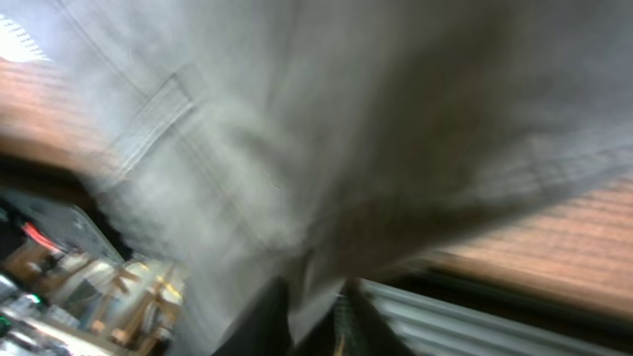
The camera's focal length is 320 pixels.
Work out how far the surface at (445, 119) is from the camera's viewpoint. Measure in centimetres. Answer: 9.5 centimetres.
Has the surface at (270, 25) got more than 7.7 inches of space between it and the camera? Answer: No.
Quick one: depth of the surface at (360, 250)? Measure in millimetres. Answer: 141 millimetres.
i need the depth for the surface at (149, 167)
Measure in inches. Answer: 7.0 inches.
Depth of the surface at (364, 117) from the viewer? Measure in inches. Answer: 4.0 inches.
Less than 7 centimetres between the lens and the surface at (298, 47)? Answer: No.
